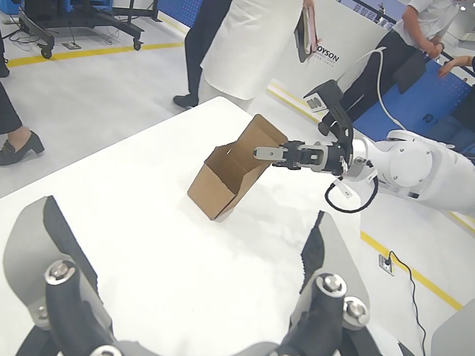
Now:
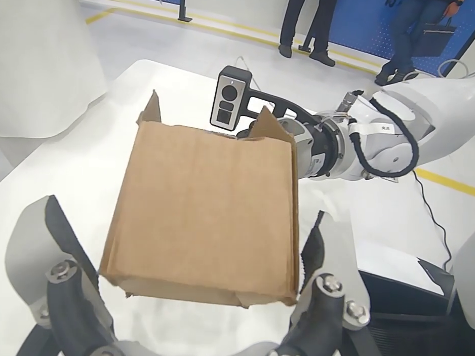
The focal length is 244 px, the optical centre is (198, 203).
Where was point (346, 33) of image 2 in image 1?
[381, 132]
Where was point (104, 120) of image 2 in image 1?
[189, 132]
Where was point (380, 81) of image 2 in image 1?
hidden
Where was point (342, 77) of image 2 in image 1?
hidden
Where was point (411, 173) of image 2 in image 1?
[408, 272]
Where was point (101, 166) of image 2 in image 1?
[182, 164]
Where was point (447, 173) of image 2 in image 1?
[440, 283]
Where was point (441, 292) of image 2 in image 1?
out of view
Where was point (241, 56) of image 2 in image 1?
[285, 120]
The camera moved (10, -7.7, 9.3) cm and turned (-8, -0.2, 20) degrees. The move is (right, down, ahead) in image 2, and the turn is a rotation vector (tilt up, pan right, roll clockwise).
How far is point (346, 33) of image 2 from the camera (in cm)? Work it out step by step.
Same point in image 1: (381, 132)
Lens distortion: too large to triangulate
Depth ≈ 247.3 cm
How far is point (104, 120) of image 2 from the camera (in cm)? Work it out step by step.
Same point in image 1: (189, 132)
Lens distortion: small
Without the rotation = (189, 132) rotated by (8, 0.2, -20) degrees = (158, 102)
Parallax in x = 158 - 104 = 54 px
Pixels from centre = 158 - 198 = -40 px
Depth = (focal length × move right - pixels from centre × move ahead) / parallax = (244 × 10 - (-40) × 9.3) / 54 = (2440 - (-372)) / 54 = 2812 / 54 = 52.1 cm
